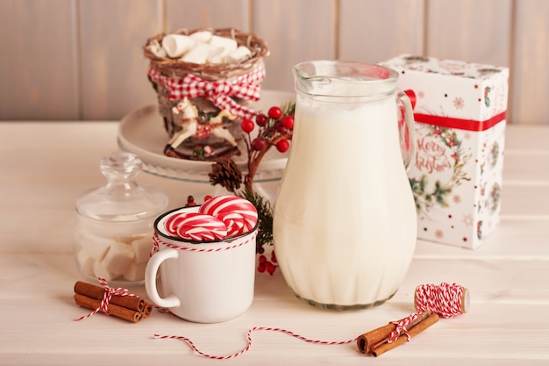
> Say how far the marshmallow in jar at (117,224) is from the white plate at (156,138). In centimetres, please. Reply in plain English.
Straight-line distance, the marshmallow in jar at (117,224) to the white plate at (156,138): 32.5 cm.
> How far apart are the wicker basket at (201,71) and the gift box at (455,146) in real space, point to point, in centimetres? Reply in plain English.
As the crow flies, the wicker basket at (201,71) to the gift box at (455,146) is 27.7 cm.
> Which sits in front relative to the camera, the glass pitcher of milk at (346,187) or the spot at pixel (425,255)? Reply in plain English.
Out of the glass pitcher of milk at (346,187) and the spot at pixel (425,255), closest to the camera is the glass pitcher of milk at (346,187).
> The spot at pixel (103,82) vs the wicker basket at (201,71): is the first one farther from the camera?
Yep.
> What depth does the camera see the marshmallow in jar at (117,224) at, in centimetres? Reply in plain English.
Looking through the camera, the marshmallow in jar at (117,224) is about 110.5 cm away.
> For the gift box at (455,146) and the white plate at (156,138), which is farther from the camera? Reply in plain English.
Comparing the white plate at (156,138) and the gift box at (455,146), the more distant object is the white plate.
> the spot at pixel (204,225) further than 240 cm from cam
Nope.
